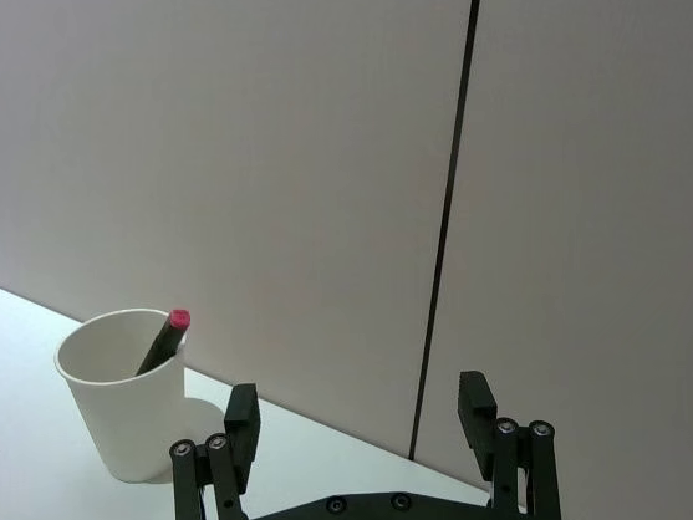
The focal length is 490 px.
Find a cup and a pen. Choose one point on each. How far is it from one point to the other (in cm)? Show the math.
Cup: at (132, 414), depth ≈ 34.0 cm
Pen: at (166, 343), depth ≈ 34.0 cm
Gap across the image ≈ 5.5 cm
Depth gap = 34.0 − 34.0 = 0.0 cm
Straight-line distance = √(gap across the image² + depth gap²) = √(5.5² + 0.0²) = 5.5 cm
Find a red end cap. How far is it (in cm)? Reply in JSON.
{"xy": [179, 317], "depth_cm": 33.0}
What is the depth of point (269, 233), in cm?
38.1
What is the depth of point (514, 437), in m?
0.152
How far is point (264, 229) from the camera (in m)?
0.381
